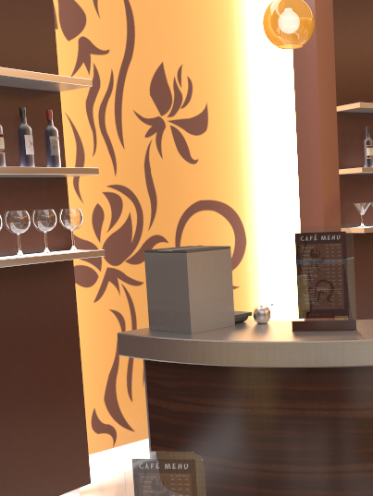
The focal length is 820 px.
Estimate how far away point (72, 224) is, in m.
4.200
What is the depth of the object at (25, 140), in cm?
399.9
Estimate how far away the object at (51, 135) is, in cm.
413.6
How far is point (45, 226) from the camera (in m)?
4.064
